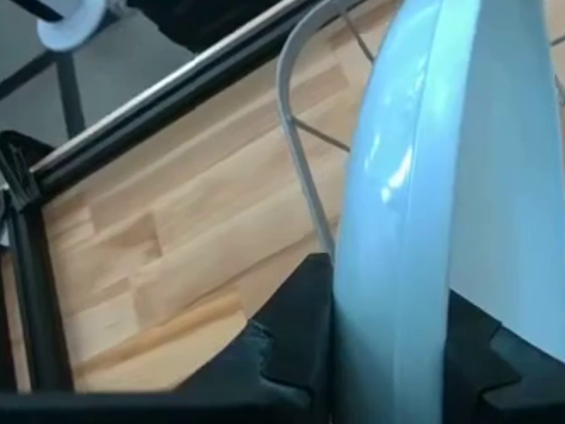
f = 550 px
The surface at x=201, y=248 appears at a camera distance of 39.3 cm.
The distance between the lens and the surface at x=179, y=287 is 39.4 cm.
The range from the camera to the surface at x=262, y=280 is 36.5 cm.
